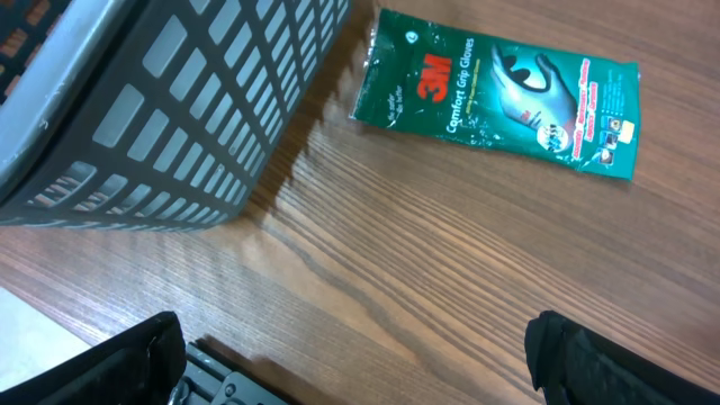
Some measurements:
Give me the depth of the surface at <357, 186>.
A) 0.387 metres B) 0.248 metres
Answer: A
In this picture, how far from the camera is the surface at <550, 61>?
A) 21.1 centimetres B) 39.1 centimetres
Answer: B
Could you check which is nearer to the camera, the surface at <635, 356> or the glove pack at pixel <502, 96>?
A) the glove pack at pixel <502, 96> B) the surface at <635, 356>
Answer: B
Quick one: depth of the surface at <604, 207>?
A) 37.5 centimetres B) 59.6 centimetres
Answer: A
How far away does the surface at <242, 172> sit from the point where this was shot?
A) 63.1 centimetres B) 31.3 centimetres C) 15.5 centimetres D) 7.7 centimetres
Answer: B
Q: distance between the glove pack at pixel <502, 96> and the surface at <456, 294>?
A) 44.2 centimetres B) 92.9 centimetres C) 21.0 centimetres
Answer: C
